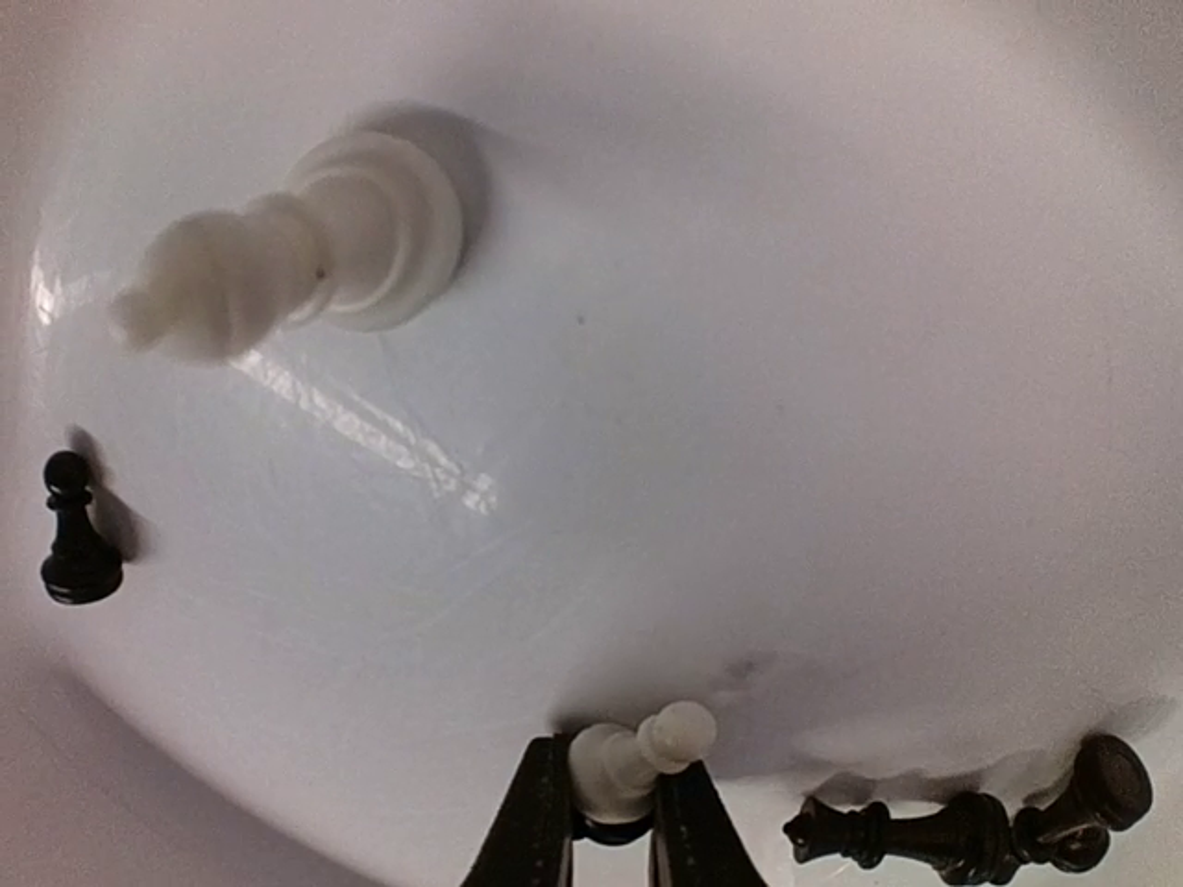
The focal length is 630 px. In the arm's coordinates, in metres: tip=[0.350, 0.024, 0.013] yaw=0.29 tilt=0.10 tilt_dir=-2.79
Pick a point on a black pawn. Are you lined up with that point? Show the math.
Black pawn: at (84, 568)
Spot straight below the gripper: (612, 769)
Offset right in the image ≈ -0.084 m
Offset up in the image ≈ 0.039 m
Image right, in the arm's axes = (cos(yaw), sin(yaw)) = (cos(0.29), sin(0.29)) = (0.958, 0.286)
Image up, in the arm's axes = (-sin(yaw), cos(yaw)) = (-0.286, 0.958)
Move = offset right × image right + offset up × image up = -0.084 × (0.958, 0.286) + 0.039 × (-0.286, 0.958) = (-0.092, 0.013) m
Goal = tip + move = (0.350, 0.024) + (-0.092, 0.013) = (0.258, 0.037) m
Distance to move = √((-0.092)² + 0.013²) = 0.093 m
Lined up (within 0.02 m)? 0.093 ≥ 0.02, so no
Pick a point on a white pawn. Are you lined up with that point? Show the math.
White pawn: at (618, 762)
Spot straight below the gripper: (612, 769)
Offset right in the image ≈ 0.002 m
Offset up in the image ≈ 0.014 m
Image right, in the arm's axes = (cos(yaw), sin(yaw)) = (cos(0.29), sin(0.29)) = (0.958, 0.286)
Image up, in the arm's axes = (-sin(yaw), cos(yaw)) = (-0.286, 0.958)
Move = offset right × image right + offset up × image up = 0.002 × (0.958, 0.286) + 0.014 × (-0.286, 0.958) = (-0.002, 0.014) m
Goal = tip + move = (0.350, 0.024) + (-0.002, 0.014) = (0.348, 0.038) m
Distance to move = √((-0.002)² + 0.014²) = 0.014 m
Lined up (within 0.02 m)? 0.014 < 0.02, so yes
